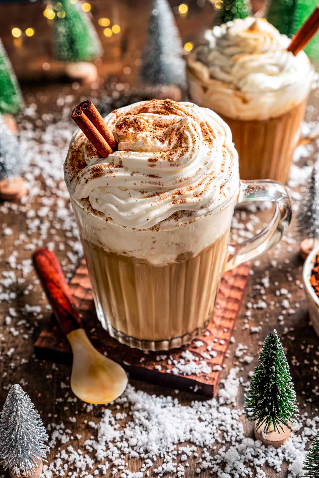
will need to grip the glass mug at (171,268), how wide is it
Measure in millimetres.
120 millimetres

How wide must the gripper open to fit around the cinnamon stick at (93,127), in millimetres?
11 millimetres

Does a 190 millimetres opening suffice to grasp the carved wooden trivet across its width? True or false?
True

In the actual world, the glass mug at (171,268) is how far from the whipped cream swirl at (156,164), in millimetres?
61 millimetres

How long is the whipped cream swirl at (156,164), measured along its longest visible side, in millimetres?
86 millimetres

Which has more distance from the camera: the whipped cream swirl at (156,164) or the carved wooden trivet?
The carved wooden trivet

